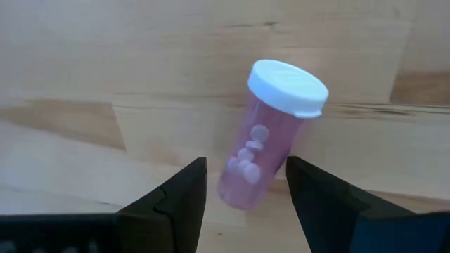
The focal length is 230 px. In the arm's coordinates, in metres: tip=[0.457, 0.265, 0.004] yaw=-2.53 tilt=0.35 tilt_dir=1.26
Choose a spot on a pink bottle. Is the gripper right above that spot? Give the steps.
Pink bottle: at (264, 143)
Where the gripper would land: (251, 165)
Offset right in the picture ≈ 0.006 m
Offset up in the picture ≈ 0.023 m
Picture right, in the arm's axes = (cos(yaw), sin(yaw)) = (cos(-2.53), sin(-2.53)) = (-0.819, -0.574)
Picture up, in the arm's axes = (-sin(yaw), cos(yaw)) = (0.574, -0.819)
Move = offset right × picture right + offset up × picture up = 0.006 × (-0.819, -0.574) + 0.023 × (0.574, -0.819) = (0.008, -0.022) m
Goal = tip + move = (0.457, 0.265) + (0.008, -0.022) = (0.465, 0.243) m
Length of the move = √(0.008² + (-0.022)²) = 0.023 m
Lined up (within 0.02 m)? 0.023 ≥ 0.02, so no
